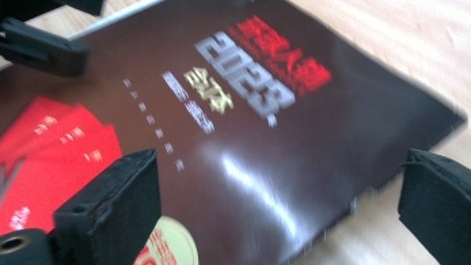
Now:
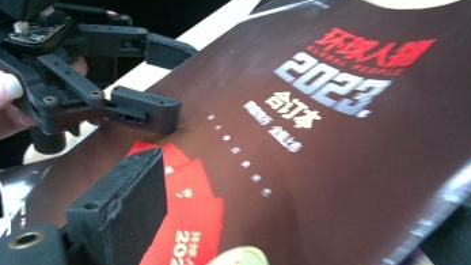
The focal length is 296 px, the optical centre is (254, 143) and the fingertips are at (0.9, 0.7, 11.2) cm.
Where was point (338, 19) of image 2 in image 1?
[259, 9]
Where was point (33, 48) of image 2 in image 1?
out of view
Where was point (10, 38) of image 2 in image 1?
out of view
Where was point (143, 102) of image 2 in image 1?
[45, 43]
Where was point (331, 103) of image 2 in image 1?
[244, 92]
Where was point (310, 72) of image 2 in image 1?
[227, 54]
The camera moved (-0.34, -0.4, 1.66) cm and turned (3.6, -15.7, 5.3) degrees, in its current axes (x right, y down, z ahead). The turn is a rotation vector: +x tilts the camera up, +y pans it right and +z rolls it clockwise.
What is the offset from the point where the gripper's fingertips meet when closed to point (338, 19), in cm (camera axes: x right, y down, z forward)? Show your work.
Same point in image 1: (259, 9)
Lens distortion: small
With the camera's turn undone = (259, 9) rotated by (-3.6, 15.7, -5.3) degrees = (329, 23)
Parallax in x = 329 - 338 = -9 px, too small to triangulate
Depth ~ 18.8 cm
Right of the camera = (x - centre x) * depth / focal length = (338 - 254) * 18.8 / 296 = 5.3 cm
Down from the camera = (y - centre y) * depth / focal length = (19 - 143) * 18.8 / 296 = -7.9 cm
From the fingertips = (right, down, depth) - fingertips = (5.3, -7.9, 18.8) - (0.9, 0.7, 11.2) = (4.4, -8.6, 7.6) cm
Between the fingers? no
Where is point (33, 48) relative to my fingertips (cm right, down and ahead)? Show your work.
Same point in image 1: out of view, so can't triangulate
Depth ~ 17.6 cm
Right of the camera ~ -13.3 cm
Down from the camera ~ -5.8 cm
From the fingertips = (right, down, depth) - fingertips = (-13.3, -5.8, 17.6) - (0.9, 0.7, 11.2) = (-14.2, -6.5, 6.4) cm
Between the fingers? no
